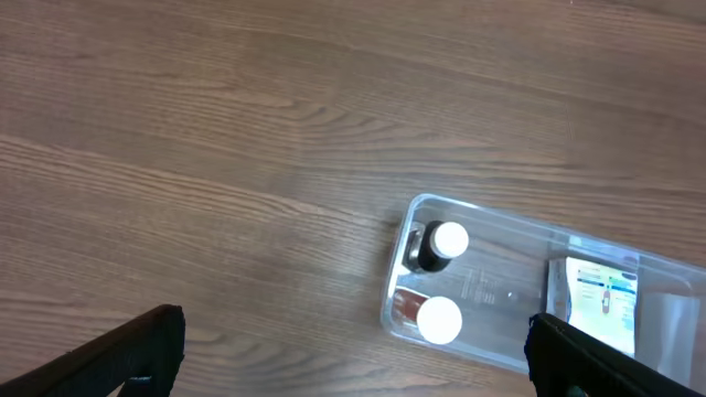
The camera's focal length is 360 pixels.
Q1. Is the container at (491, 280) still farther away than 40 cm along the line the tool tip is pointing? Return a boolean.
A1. false

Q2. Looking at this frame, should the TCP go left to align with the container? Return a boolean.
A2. false

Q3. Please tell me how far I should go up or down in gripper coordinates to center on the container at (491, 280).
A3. 19.7 cm down

